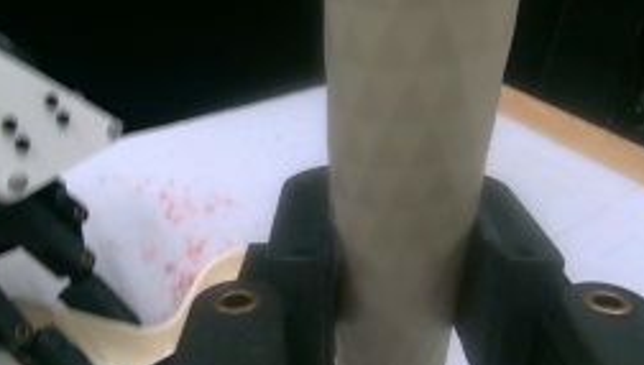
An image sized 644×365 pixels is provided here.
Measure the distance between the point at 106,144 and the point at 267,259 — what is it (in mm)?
159

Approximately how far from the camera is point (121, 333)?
262 millimetres

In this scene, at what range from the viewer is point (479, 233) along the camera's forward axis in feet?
0.274

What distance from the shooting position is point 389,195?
3.02 inches

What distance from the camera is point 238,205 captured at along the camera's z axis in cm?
37.9

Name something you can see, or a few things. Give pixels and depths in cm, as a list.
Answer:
- brush (420, 85): 6.7 cm

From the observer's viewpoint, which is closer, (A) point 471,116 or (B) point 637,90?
(A) point 471,116

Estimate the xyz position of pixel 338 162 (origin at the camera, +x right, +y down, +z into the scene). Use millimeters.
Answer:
(3, -3, 80)

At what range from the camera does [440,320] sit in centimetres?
9.4

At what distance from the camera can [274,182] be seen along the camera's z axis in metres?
0.405

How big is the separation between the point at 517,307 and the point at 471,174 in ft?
0.064

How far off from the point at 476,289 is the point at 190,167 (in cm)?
35.7

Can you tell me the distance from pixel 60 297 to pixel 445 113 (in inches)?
9.75

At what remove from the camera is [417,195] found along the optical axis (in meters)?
0.076

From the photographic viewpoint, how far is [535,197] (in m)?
0.398

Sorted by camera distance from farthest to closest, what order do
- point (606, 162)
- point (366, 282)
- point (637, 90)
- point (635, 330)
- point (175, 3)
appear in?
point (637, 90), point (175, 3), point (606, 162), point (366, 282), point (635, 330)

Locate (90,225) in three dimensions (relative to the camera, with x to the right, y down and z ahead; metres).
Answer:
(-0.145, 0.028, 0.356)

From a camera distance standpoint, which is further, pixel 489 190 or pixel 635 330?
pixel 489 190
